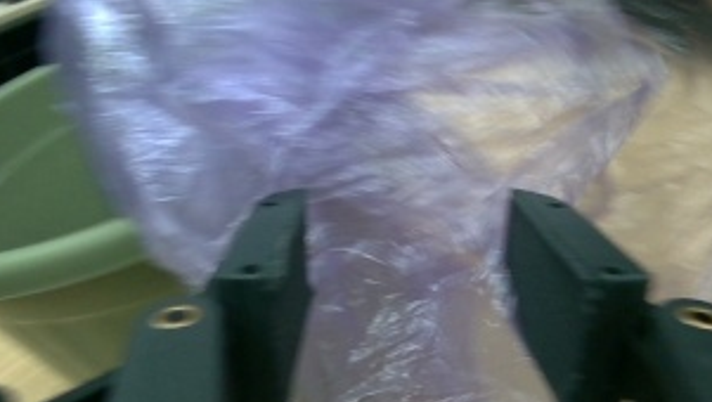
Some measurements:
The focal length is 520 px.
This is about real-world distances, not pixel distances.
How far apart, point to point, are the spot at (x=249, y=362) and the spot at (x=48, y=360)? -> 0.140 m
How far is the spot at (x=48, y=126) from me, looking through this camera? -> 0.277 m
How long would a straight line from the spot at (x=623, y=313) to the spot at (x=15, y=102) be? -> 0.294 m
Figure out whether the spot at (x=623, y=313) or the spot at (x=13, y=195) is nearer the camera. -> the spot at (x=623, y=313)
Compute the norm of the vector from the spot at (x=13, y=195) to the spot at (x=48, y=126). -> 0.043 m
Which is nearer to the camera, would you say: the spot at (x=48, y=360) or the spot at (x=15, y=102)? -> the spot at (x=48, y=360)
